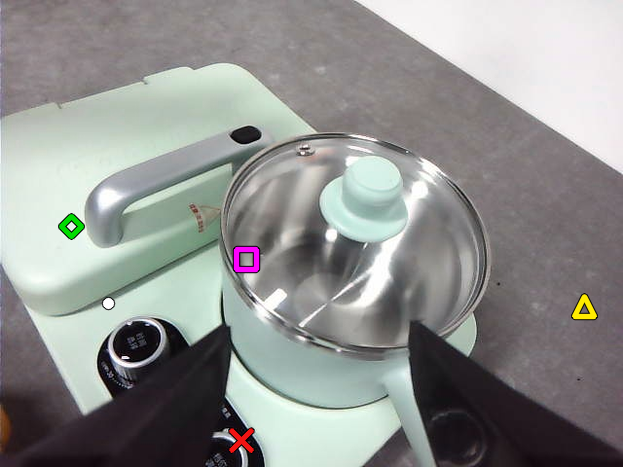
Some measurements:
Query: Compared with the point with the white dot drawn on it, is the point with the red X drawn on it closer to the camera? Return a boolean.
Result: true
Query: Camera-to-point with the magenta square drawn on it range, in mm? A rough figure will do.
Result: Roughly 262 mm from the viewpoint.
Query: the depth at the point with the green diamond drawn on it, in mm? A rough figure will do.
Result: 290 mm from the camera.
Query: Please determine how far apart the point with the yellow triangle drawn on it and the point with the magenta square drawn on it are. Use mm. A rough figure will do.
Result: I'd say 353 mm.
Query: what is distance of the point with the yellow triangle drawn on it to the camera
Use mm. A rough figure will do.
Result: It's 433 mm away.
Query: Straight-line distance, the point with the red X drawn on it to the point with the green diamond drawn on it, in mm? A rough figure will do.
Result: About 175 mm.
